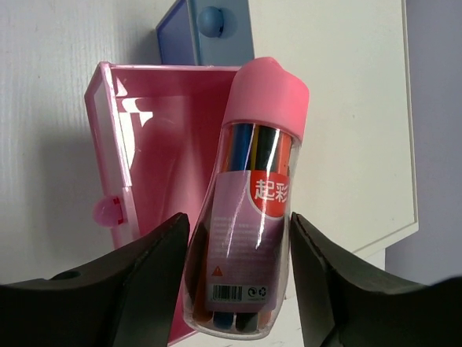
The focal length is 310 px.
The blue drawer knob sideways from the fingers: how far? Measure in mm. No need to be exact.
The off-center distance of the blue drawer knob from the gripper centerline is 22 mm to the left.

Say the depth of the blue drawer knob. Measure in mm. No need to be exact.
The estimated depth of the blue drawer knob from the camera is 203 mm.

